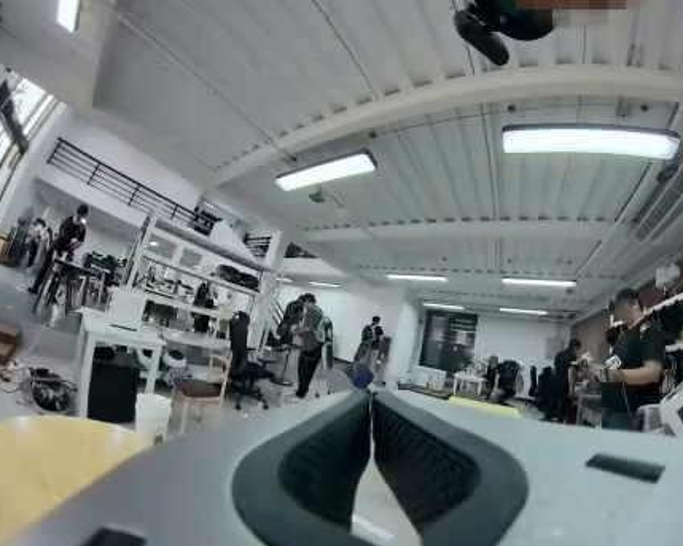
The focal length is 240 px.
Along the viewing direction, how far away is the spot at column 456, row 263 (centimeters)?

Its depth is about 432.7 centimeters.

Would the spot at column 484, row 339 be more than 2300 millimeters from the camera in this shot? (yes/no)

Yes.

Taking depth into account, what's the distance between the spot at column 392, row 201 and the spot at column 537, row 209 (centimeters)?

Around 178.6 centimeters, point to point.

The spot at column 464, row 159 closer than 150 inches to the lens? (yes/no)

Yes.

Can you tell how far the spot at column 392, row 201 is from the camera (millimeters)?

It's about 2978 millimeters away.

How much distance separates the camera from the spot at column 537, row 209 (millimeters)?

Depth: 2187 millimeters.

